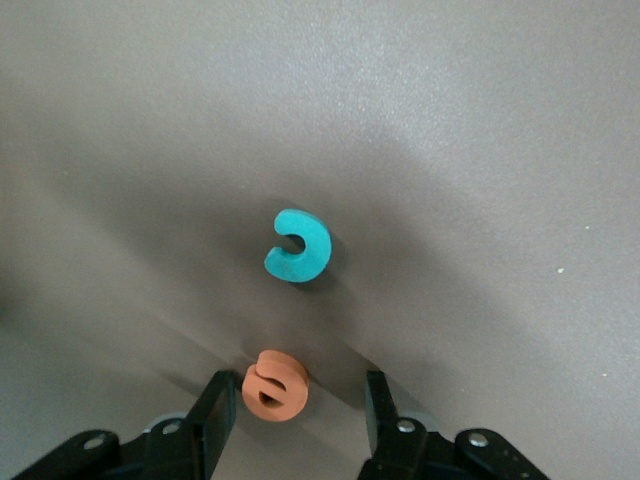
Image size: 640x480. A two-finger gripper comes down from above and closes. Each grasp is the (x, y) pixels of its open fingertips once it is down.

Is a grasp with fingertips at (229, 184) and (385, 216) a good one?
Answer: No

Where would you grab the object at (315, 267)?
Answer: [[241, 222], [357, 267]]

